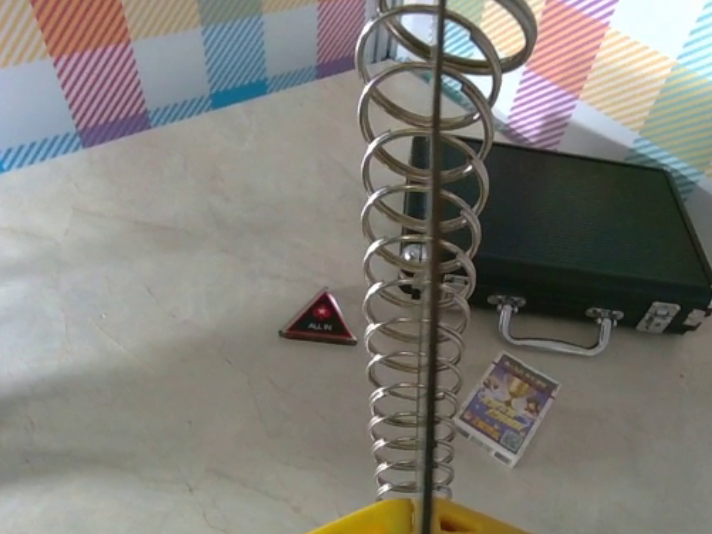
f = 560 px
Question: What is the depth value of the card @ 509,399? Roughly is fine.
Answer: 46 centimetres

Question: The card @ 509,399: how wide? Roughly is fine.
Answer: 6 centimetres

